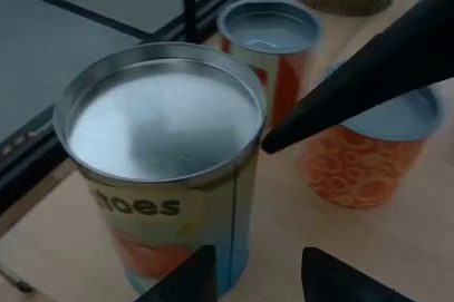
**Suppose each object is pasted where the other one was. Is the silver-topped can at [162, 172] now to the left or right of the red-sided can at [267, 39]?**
right

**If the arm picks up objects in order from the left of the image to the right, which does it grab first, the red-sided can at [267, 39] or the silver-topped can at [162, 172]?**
the silver-topped can

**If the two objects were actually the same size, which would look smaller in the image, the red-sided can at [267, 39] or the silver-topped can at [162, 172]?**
the red-sided can

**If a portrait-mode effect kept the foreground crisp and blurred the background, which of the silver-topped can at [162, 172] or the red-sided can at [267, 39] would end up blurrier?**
the red-sided can

